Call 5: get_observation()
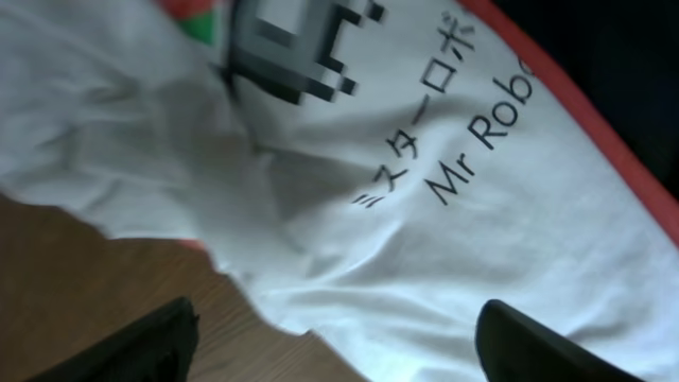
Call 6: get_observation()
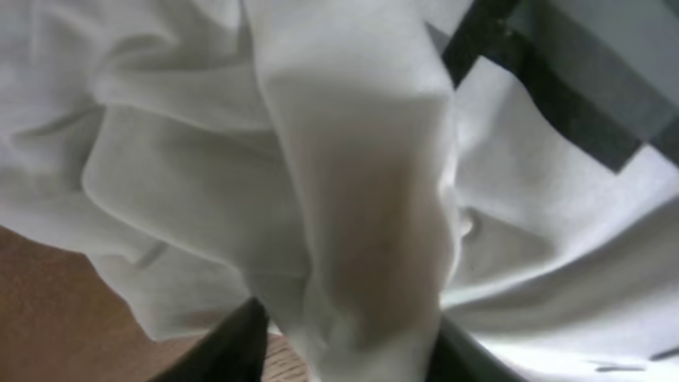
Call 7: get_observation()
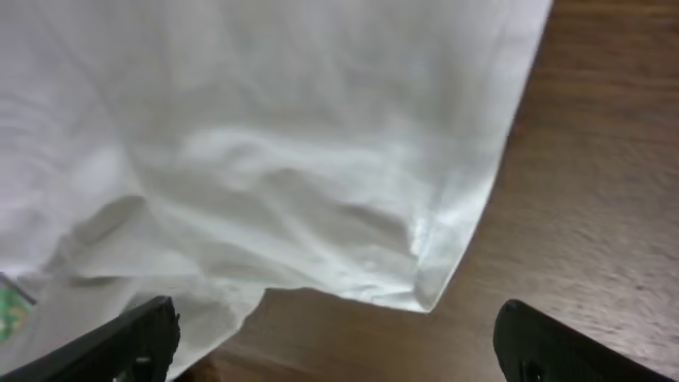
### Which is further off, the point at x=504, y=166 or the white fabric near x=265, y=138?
the white fabric near x=265, y=138

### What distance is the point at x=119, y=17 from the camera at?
14.8 cm

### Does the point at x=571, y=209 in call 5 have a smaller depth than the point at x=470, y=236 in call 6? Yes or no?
no

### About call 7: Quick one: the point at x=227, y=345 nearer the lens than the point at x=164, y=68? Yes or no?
no

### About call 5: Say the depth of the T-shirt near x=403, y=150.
15.9 cm

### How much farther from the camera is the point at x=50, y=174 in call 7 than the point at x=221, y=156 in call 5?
2.9 cm

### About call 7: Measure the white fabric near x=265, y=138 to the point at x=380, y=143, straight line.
4.8 cm

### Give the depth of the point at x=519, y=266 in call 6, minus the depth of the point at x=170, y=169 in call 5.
-8.6 cm

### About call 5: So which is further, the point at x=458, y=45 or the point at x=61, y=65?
the point at x=61, y=65

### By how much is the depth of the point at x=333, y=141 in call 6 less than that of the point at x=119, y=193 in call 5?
9.9 cm

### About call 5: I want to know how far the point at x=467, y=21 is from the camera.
14.0 cm

